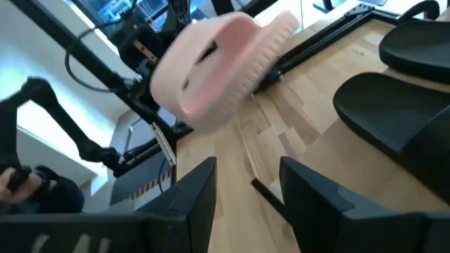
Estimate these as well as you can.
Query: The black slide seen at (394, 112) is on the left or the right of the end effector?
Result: Right.
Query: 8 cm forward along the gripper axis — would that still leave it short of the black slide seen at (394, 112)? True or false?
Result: True.
